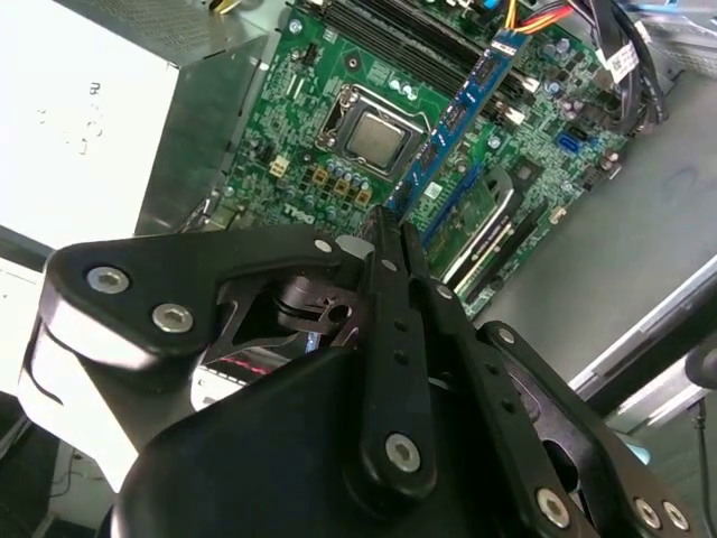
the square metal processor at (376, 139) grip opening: 3 cm
